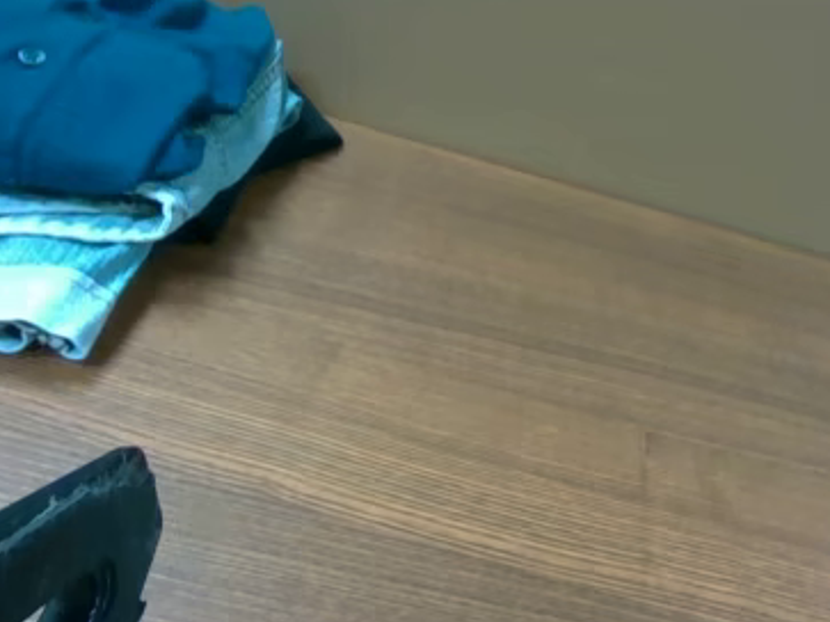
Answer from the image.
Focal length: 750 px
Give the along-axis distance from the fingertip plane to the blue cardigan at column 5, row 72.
About 27.0 centimetres.
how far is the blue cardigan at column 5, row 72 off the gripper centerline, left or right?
Left: 24.2 centimetres.
